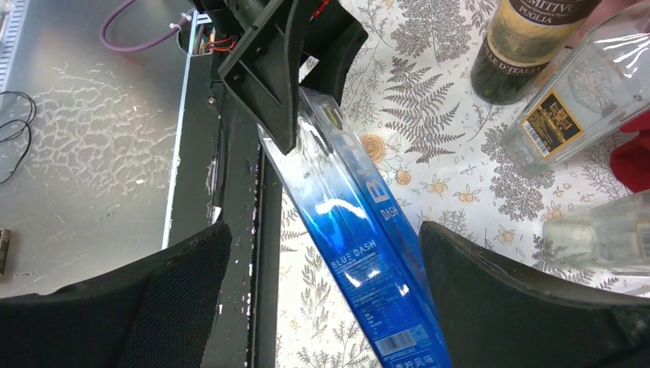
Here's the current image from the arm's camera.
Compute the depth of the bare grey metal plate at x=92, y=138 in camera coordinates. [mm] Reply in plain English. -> 505 mm or so.
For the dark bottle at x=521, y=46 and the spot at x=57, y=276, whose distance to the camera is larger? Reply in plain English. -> the spot at x=57, y=276
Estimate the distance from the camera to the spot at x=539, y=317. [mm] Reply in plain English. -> Roughly 66 mm from the viewpoint.
